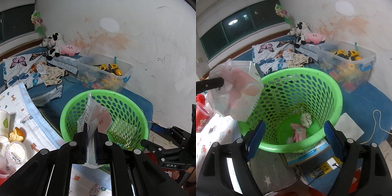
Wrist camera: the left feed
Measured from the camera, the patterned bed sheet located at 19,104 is 26.4 centimetres away.
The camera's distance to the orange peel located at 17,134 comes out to 16.3 centimetres.
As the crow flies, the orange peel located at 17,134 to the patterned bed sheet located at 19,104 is 15.7 centimetres.
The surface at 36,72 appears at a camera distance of 83.0 centimetres.
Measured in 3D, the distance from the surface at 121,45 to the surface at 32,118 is 84.2 centimetres.
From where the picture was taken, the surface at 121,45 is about 72.4 centimetres away.
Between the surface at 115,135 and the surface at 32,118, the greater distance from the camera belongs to the surface at 115,135.
